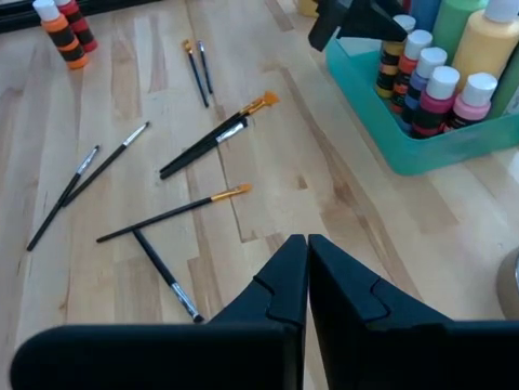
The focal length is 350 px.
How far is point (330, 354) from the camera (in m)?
0.082
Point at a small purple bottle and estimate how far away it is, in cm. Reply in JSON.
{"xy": [431, 55], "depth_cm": 36.0}
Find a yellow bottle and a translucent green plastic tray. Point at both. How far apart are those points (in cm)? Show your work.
Yellow bottle: at (494, 27), depth ≈ 31.6 cm
Translucent green plastic tray: at (415, 156), depth ≈ 36.2 cm
Difference in the image plane ≈ 12.5 cm
Depth difference = 36.2 - 31.6 = 4.6 cm
Straight-line distance = sqrt(difference in the image plane^2 + depth difference^2) = sqrt(12.5^2 + 4.6^2) = 13.3 cm
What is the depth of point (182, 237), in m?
0.365
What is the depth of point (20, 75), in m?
0.558
